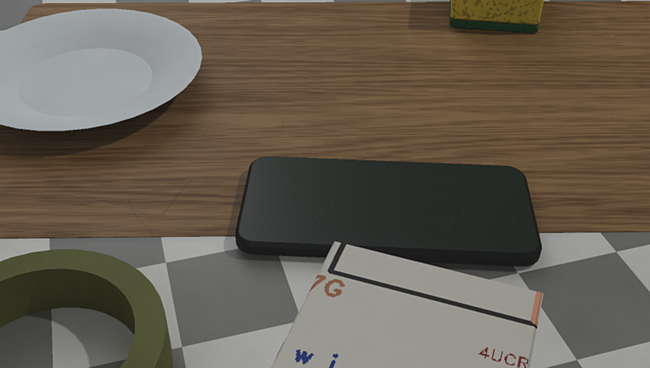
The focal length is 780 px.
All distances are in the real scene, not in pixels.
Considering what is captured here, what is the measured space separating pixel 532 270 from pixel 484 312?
151mm

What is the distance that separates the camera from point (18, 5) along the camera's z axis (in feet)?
1.861

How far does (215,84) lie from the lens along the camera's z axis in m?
0.484

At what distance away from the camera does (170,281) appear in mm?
354

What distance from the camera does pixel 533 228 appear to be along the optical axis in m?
0.370

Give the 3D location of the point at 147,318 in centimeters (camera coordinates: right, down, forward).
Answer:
(-7.0, 5.3, 30.5)

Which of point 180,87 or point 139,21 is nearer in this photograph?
point 180,87

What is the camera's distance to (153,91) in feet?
1.504

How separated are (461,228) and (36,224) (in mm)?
207

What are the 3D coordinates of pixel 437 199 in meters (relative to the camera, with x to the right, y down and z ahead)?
(0.056, 0.008, 0.386)

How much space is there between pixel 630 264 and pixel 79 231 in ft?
0.863

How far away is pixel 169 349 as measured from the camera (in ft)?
1.007

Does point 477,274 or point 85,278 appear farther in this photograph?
point 477,274

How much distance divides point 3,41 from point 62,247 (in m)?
0.190

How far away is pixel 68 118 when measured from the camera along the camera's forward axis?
43.8cm

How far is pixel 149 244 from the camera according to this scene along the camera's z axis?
37.3cm
